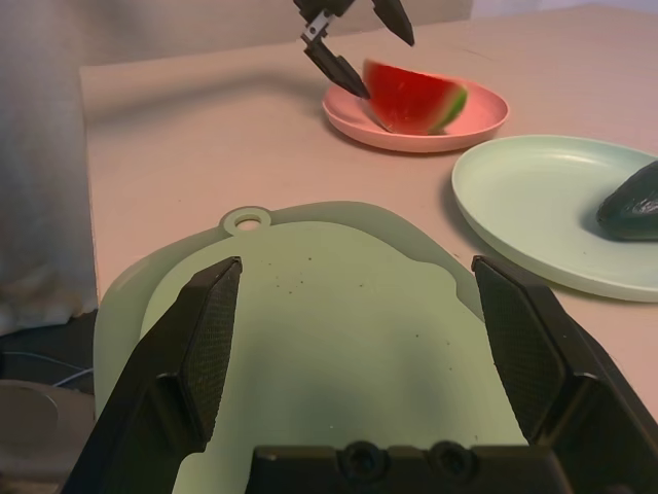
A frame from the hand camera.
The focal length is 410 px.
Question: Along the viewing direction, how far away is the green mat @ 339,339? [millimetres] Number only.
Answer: 207

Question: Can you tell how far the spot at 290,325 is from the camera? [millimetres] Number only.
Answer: 211

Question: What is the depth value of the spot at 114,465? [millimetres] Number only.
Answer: 63

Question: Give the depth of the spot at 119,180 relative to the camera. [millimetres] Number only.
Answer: 327

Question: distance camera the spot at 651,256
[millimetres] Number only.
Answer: 264

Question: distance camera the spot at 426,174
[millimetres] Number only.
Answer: 339

